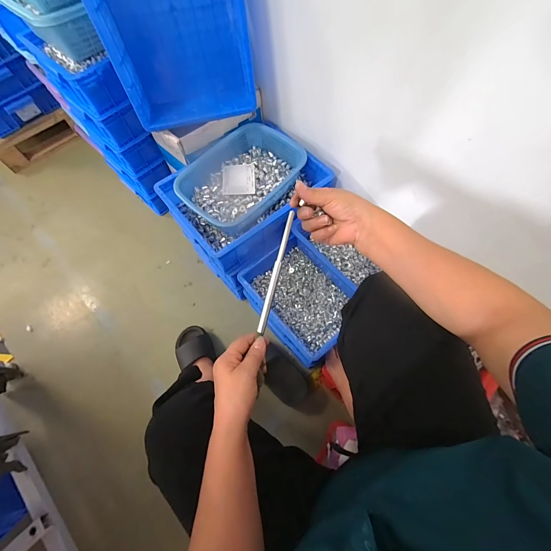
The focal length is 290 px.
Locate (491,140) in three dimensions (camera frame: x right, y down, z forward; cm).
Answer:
(38.0, -23.8, 50.9)

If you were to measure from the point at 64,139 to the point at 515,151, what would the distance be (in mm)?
1688

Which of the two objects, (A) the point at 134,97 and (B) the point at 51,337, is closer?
(A) the point at 134,97

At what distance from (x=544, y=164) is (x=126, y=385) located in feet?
3.613

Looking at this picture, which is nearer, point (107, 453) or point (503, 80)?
point (503, 80)

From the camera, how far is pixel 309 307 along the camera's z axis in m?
0.814

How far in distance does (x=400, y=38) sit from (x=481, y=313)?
0.525 meters

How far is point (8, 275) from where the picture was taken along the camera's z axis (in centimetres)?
105.5

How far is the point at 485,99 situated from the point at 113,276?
3.742ft

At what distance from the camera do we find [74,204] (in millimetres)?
1201

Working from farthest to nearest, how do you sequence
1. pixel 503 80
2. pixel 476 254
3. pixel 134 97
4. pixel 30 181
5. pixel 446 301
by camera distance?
pixel 30 181, pixel 134 97, pixel 476 254, pixel 503 80, pixel 446 301

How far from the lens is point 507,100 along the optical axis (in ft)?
1.527

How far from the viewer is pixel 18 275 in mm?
1056

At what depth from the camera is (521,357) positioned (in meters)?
0.267

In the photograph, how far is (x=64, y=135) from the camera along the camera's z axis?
134.4 centimetres

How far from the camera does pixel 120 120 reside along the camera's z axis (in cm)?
82.6

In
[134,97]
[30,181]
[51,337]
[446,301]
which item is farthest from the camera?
[30,181]

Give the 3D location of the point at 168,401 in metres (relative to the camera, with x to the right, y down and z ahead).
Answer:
(-0.158, 0.186, 0.427)

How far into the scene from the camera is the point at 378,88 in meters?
0.619

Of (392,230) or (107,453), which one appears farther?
(107,453)

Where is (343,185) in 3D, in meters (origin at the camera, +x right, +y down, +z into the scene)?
(0.201, -0.267, 0.860)

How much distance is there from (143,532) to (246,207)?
2.820 feet

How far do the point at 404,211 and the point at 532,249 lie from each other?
0.875ft
